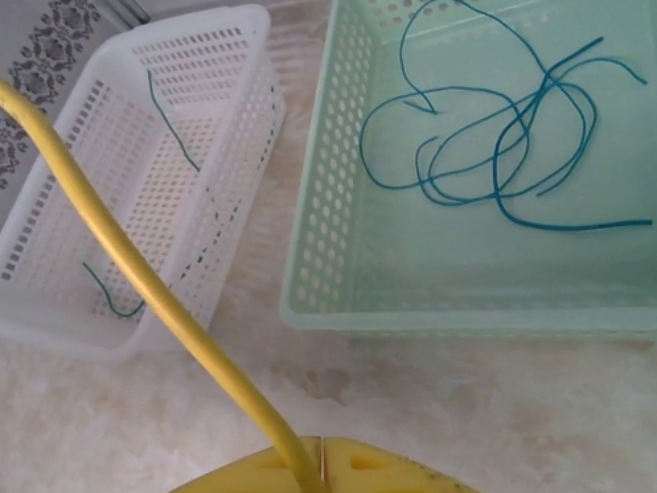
Which of the white basket at pixel (x=31, y=262) or the pale green basket at pixel (x=319, y=209) is the shorter distance from the camera? Reply in plain English.
The pale green basket, I think.
Please tell me the depth of pixel (x=460, y=123) as seen from the camera. Round it. Reply in plain English.
About 0.45 meters.
Which is at a greater distance from the camera, pixel (x=569, y=79) or pixel (x=38, y=446)? Reply in plain English.
I think pixel (x=38, y=446).
depth of pixel (x=144, y=119)
Round it. Reply in plain English.
Around 0.63 meters.
How far is pixel (x=7, y=278) from me, looking through this camera? Round it. Reply in plain English.
Depth: 0.52 meters.
How much distance separates the camera from pixel (x=533, y=185)? Round it. Reply in plain English.
I'd say 0.39 meters.
What distance separates the white basket at pixel (x=31, y=262) from the pale green basket at pixel (x=319, y=209)? Round it. Reply in plain English.
My estimate is 0.34 meters.
what is distance of pixel (x=518, y=132) to the camera
Round it. Reply in plain English.
Looks like 0.42 meters.
